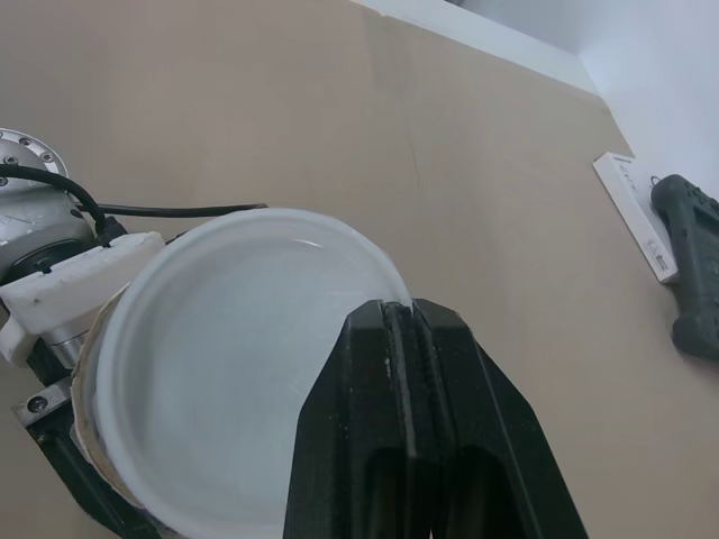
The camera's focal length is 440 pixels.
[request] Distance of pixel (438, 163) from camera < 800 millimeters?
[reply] Yes
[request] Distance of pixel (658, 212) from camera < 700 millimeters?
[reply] Yes
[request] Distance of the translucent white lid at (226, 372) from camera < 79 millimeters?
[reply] No
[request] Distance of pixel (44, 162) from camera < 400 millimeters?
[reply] Yes
